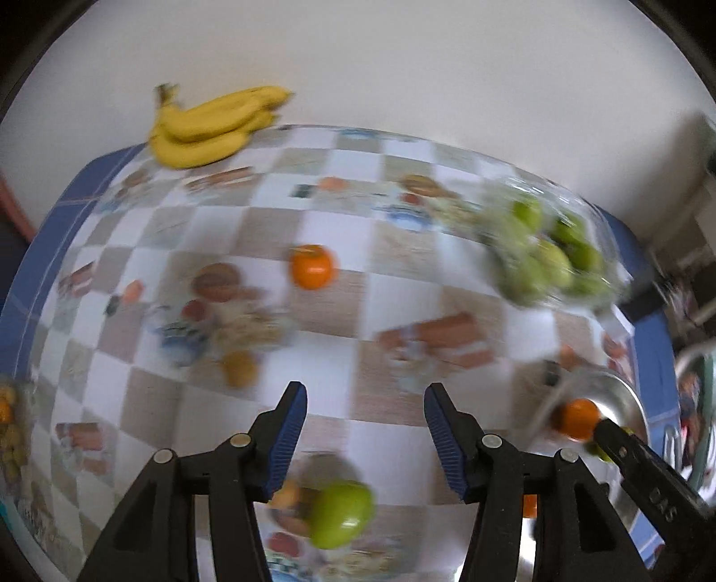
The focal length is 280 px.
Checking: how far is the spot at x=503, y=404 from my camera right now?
19.6 cm

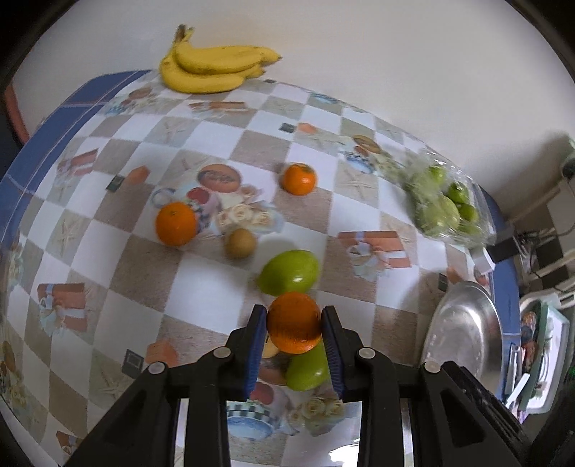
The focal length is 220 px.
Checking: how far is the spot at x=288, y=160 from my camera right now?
25.7 cm

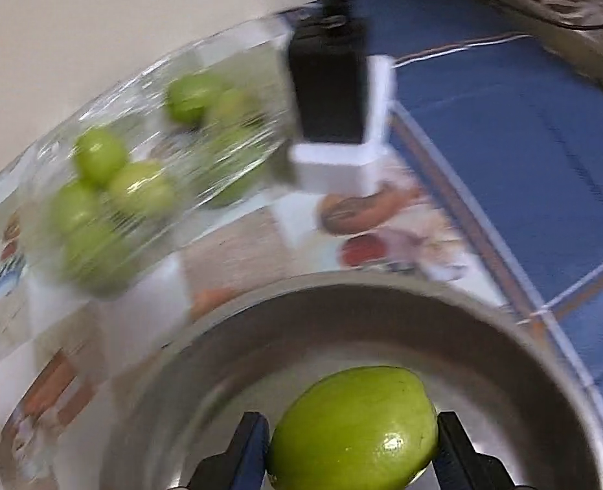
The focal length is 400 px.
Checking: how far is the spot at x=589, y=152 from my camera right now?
22.4 cm

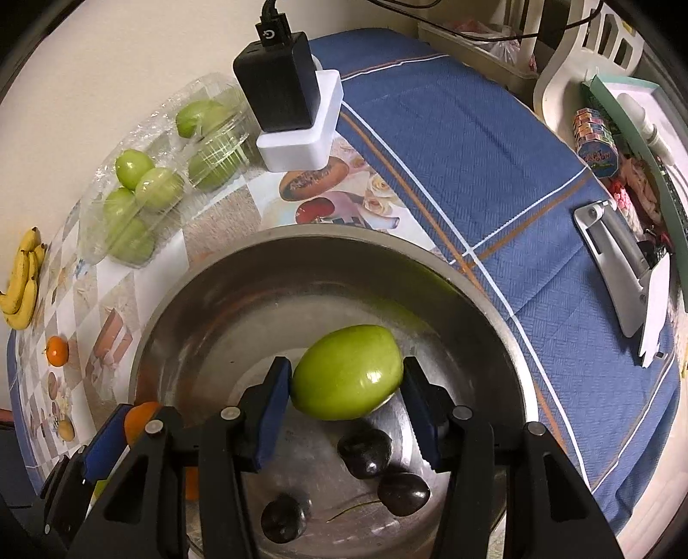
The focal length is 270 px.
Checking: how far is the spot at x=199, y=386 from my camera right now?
14.7 cm

